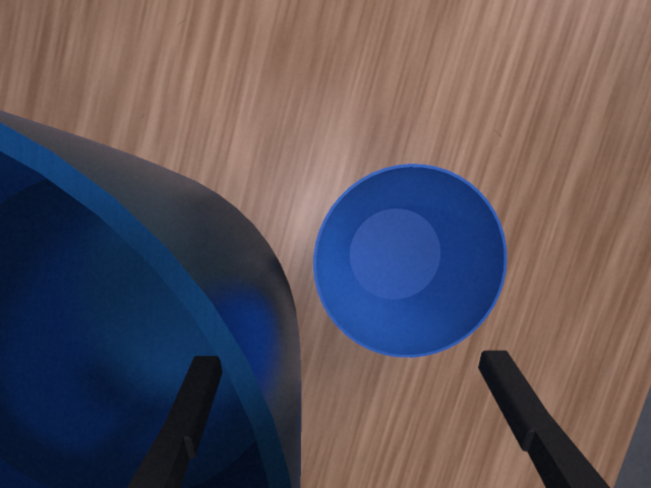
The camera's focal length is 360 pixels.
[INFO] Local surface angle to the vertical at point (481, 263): 30°
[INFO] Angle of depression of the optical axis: 84°
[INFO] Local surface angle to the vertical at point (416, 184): 32°
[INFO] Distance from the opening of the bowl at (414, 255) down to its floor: 3.1 cm
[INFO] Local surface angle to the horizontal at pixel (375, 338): 64°
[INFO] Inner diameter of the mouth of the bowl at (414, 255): 8.8 cm
